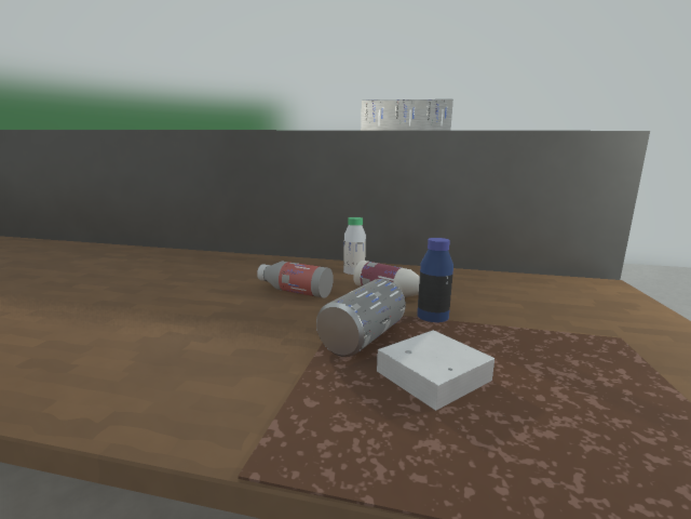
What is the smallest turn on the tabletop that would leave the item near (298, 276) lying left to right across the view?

Approximately 26°.

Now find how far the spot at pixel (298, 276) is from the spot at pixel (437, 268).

Approximately 23.4 cm.

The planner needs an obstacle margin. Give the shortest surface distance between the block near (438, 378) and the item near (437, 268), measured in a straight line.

Approximately 8.7 cm.

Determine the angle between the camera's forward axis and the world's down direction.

Approximately 76°.

